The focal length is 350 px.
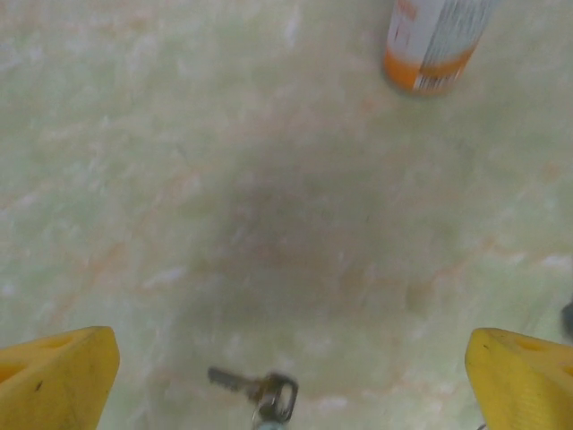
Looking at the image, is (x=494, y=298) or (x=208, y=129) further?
(x=208, y=129)

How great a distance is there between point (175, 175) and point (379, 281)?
0.152 meters

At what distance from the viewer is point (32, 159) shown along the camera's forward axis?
258mm

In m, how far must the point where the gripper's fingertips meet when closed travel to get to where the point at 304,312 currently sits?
0.117

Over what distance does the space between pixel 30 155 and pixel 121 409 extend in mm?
192

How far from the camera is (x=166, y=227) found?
232 millimetres

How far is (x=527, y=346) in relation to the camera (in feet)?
0.259

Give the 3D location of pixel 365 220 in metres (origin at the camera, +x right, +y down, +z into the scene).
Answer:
(0.049, 0.004, 0.220)

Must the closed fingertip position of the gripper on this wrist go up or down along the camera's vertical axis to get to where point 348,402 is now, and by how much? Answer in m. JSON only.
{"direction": "down", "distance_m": 0.073}

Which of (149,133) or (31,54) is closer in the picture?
(149,133)

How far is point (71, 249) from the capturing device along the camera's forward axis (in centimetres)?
23.4

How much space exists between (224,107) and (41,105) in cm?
14.8

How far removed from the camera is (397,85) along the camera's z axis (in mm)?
240

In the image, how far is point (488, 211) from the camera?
0.214 meters

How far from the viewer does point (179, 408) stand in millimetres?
200

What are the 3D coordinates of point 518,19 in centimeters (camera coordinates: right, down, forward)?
(16.6, -14.0, 25.0)

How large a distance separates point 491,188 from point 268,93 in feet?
0.532

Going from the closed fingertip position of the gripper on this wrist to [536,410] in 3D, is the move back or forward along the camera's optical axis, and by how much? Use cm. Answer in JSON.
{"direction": "back", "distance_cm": 2.6}

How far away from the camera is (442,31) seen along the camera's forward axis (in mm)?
185

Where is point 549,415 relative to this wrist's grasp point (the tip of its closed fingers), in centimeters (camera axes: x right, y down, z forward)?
(4.9, 0.8, -2.9)

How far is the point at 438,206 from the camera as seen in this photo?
21.8 cm

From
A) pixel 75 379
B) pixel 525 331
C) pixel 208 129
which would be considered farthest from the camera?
pixel 208 129

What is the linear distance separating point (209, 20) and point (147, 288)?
0.211 m

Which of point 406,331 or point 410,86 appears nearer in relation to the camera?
point 406,331

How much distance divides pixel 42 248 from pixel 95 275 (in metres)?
0.045

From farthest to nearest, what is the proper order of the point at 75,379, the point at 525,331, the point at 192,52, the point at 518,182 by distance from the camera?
the point at 192,52 > the point at 518,182 > the point at 525,331 > the point at 75,379

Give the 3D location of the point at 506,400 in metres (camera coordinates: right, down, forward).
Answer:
(0.050, 0.042, 0.079)
